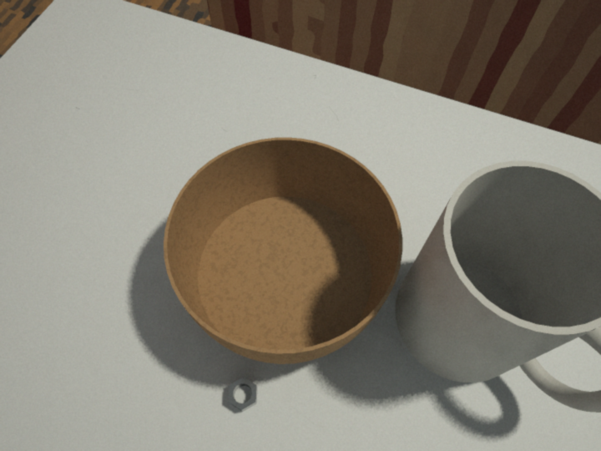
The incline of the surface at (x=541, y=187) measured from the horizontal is 90 deg.
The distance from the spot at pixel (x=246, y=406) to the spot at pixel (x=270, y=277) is 8 cm.
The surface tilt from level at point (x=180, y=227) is 87 deg.
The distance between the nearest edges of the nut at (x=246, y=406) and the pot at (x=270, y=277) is 1 cm.
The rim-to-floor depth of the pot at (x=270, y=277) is 6 cm.
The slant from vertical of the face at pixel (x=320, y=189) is 12 deg.
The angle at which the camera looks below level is 63 deg.
